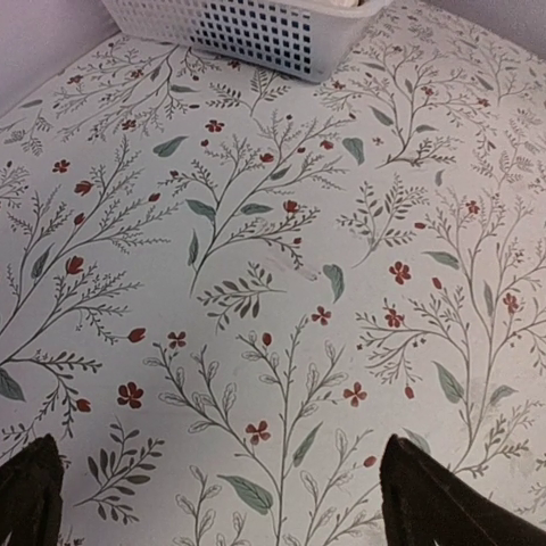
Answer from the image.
Query: In the wrist camera image, what side-to-side and up-down translation aligns the tool tip with the white basket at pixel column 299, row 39?
Options: left 7 cm, then down 14 cm | right 7 cm, then down 14 cm | right 7 cm, then up 14 cm | left 7 cm, then up 14 cm
Result: right 7 cm, then up 14 cm
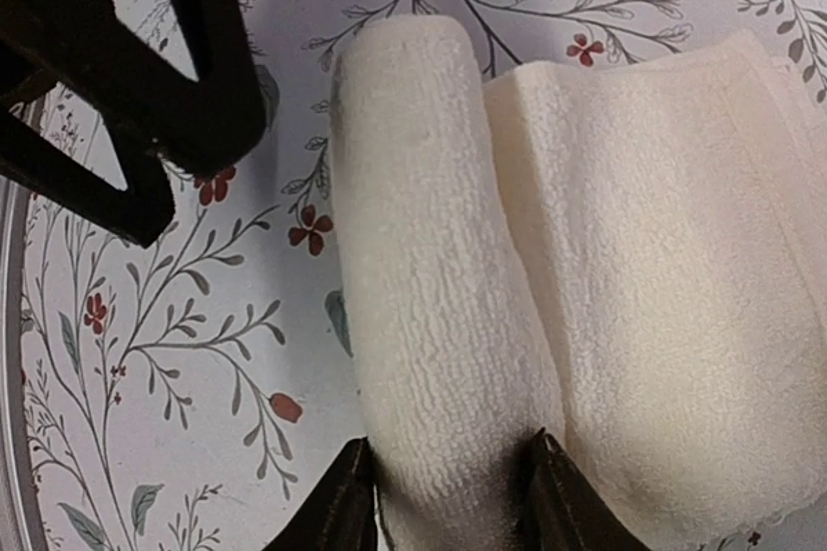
Query: In the wrist camera image, what side-to-side and up-down translation aligns the tool tip with the cream towel at pixel column 685, row 220?
Options: right 6 cm, then up 4 cm | left 6 cm, then up 4 cm | right 6 cm, then down 4 cm | left 6 cm, then down 4 cm
Result: right 6 cm, then up 4 cm
